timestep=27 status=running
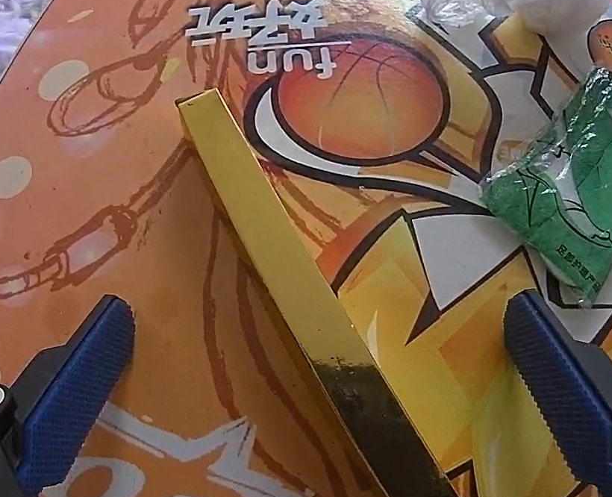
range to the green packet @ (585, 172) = 12.1 centimeters.
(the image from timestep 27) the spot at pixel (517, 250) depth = 12.3 centimeters.
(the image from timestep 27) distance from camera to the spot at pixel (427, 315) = 11.8 centimeters.
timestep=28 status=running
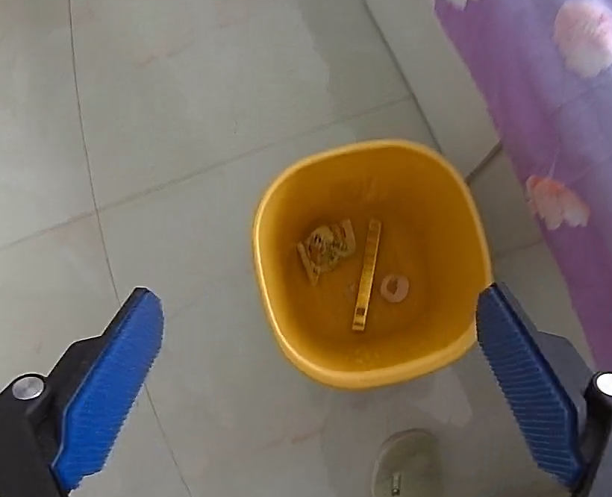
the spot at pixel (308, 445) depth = 75.8 centimeters.
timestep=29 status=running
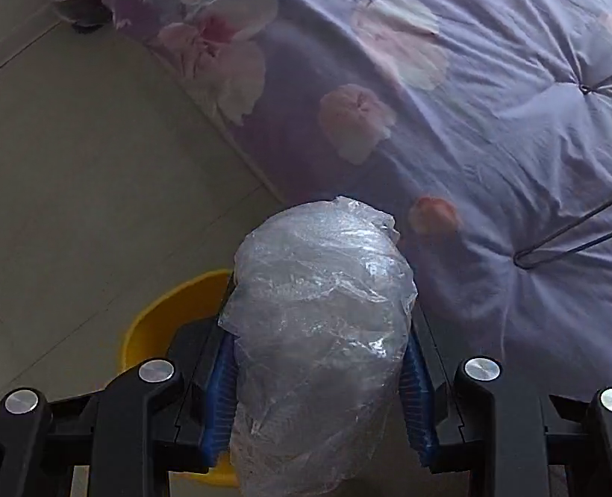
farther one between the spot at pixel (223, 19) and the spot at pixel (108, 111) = The spot at pixel (108, 111).
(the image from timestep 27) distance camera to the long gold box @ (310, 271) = 11.2 centimeters.
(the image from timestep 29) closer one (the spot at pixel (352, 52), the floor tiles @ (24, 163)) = The spot at pixel (352, 52).
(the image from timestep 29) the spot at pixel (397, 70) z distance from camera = 42.7 centimeters.
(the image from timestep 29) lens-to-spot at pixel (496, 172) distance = 40.5 centimeters.
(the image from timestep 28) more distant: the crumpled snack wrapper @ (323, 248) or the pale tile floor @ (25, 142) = The pale tile floor.
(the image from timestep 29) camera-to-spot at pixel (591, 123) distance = 43.8 centimeters.
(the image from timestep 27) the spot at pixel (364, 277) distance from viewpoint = 12.3 centimeters.
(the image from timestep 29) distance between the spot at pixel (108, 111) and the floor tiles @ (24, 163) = 25.2 centimeters.
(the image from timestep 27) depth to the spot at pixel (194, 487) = 10.5 centimeters.
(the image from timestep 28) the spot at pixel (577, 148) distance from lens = 35.4 centimeters.
